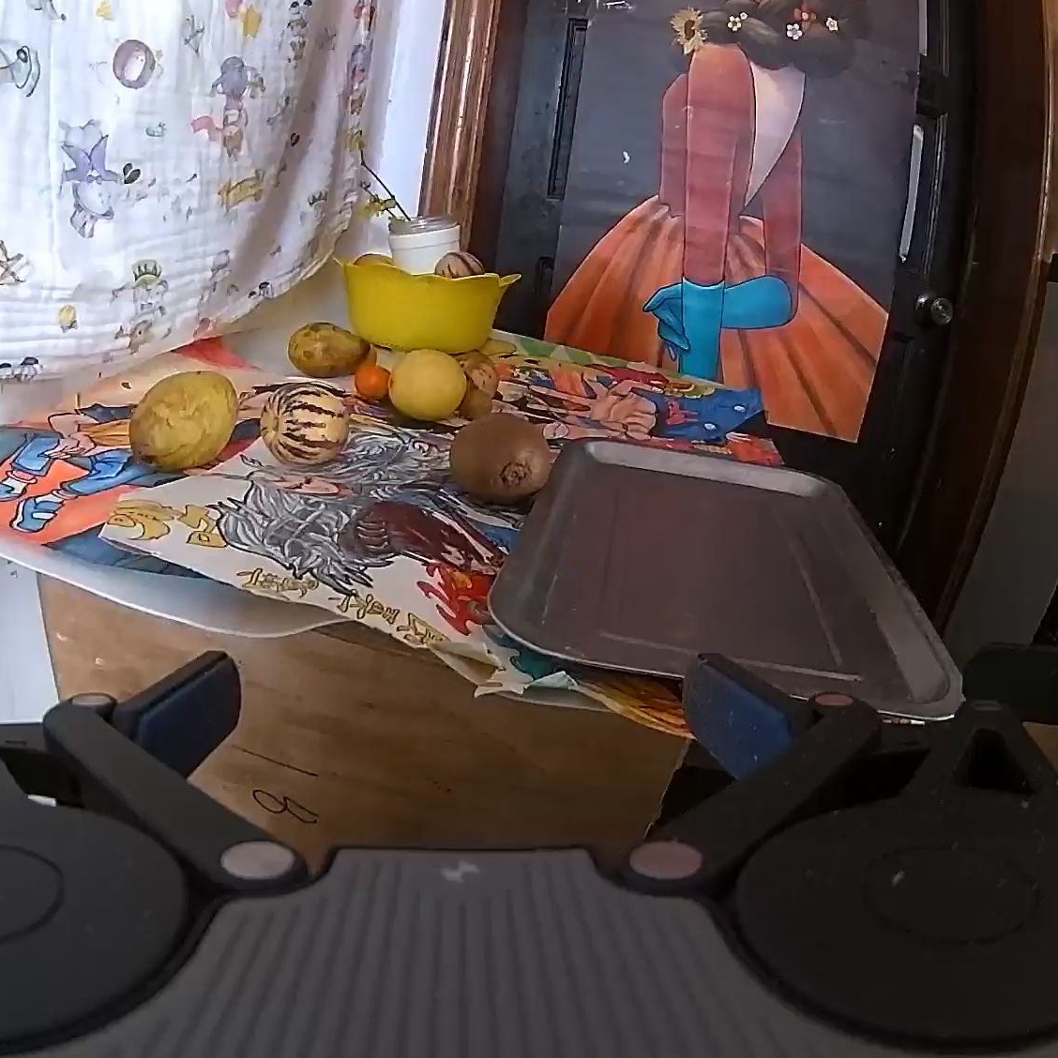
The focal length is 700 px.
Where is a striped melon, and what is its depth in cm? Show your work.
Location: (302, 420)
Endpoints: (304, 384), (304, 464)
Span in the image = 464 − 384 = 80 px
Real span ≈ 4.6 cm
Distance = focal length × real span ÷ span in the image = 700 × 4.6 ÷ 80 = 40.2 cm
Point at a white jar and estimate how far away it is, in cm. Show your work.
Location: (416, 243)
Endpoints: (390, 247), (460, 242)
Span in the image = √((460 − 390)² + (247 − 242)²) = 70 px
Real span ≈ 7.9 cm
Distance = focal length × real span ÷ span in the image = 700 × 7.9 ÷ 70 = 79.0 cm
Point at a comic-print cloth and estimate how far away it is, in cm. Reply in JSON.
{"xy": [36, 103], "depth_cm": 29.4}
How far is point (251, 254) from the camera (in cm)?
60.3
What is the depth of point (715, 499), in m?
0.443
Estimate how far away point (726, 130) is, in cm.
97.2
